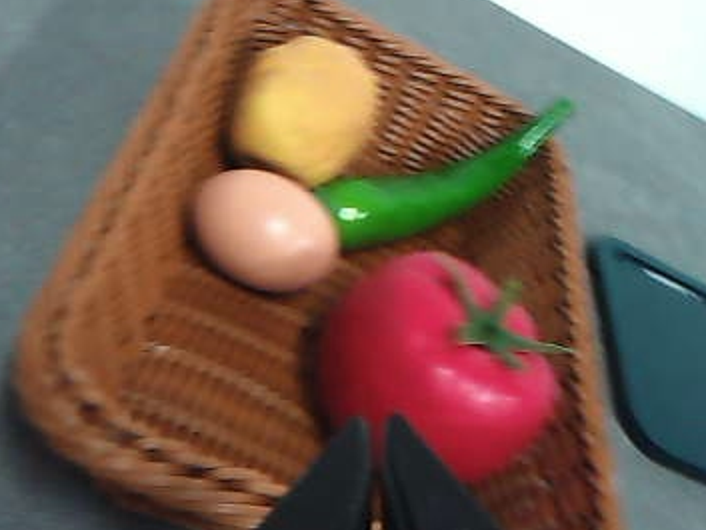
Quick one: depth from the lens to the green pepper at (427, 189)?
About 41.8 cm.
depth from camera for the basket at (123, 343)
About 30.5 cm.
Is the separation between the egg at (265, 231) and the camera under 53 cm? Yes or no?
Yes.
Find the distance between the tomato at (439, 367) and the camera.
About 28.9 cm.
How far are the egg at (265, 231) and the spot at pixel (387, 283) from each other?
About 5.7 cm.
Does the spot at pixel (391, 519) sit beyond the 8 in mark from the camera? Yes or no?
No.
